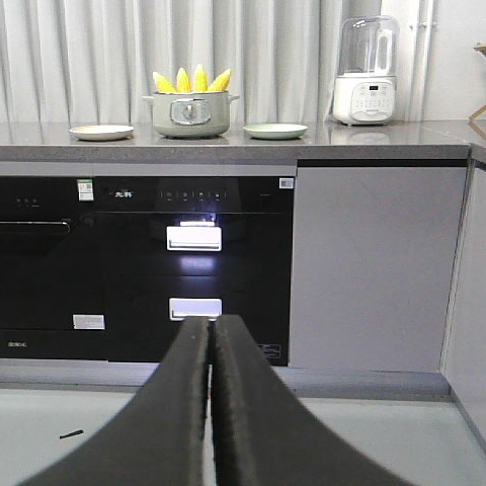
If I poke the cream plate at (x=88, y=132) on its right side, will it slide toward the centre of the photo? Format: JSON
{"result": "no"}
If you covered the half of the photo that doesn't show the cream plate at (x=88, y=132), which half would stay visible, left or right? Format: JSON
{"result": "left"}
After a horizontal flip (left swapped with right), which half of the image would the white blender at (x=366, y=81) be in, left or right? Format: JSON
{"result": "left"}
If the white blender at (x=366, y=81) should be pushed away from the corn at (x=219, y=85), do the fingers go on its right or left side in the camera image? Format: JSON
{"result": "left"}
